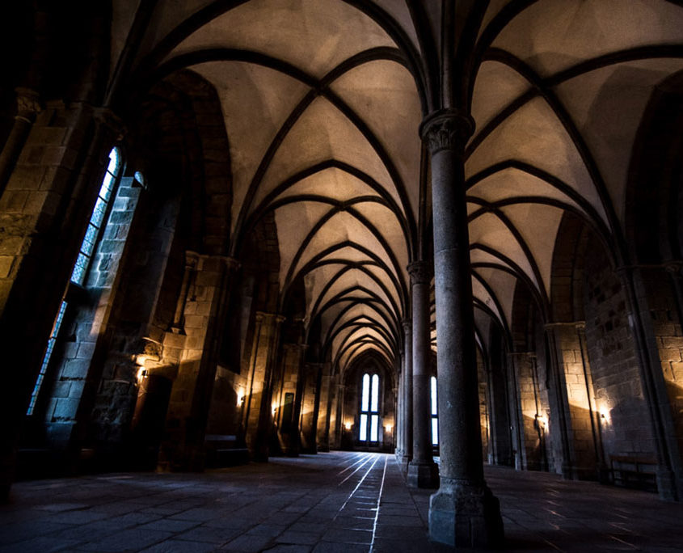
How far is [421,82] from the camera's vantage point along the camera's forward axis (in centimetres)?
650

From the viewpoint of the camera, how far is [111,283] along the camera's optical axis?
8.70 metres

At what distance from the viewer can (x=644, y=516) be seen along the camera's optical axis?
5.80m

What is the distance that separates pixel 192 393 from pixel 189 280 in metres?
3.01

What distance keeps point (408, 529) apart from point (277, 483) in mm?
4069

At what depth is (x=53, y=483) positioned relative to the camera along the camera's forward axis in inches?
235

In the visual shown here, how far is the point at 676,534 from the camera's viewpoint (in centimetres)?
446

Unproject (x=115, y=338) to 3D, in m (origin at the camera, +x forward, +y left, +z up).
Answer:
(9.32, 5.30, -1.45)

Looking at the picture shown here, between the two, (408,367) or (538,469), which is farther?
(538,469)

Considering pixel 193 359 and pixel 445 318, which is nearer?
pixel 445 318

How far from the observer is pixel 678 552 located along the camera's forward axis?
11.6ft

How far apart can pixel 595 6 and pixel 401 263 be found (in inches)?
380

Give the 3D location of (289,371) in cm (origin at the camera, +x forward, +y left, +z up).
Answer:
(1916, 249, -457)

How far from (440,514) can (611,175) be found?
33.3 ft

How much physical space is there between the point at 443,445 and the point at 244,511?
2.35 m

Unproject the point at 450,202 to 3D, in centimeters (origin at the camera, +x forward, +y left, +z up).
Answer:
(510, -140, 95)

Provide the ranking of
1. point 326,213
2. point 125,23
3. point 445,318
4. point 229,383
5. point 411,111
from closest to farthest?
point 445,318, point 125,23, point 411,111, point 229,383, point 326,213

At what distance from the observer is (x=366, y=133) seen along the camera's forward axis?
10758 mm

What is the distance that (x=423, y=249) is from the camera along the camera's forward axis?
1038cm

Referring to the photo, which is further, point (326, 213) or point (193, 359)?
point (326, 213)

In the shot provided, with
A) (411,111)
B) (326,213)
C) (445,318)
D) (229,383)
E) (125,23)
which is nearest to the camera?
(445,318)

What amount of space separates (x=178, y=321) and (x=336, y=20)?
797cm

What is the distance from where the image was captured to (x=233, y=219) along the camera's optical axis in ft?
37.7
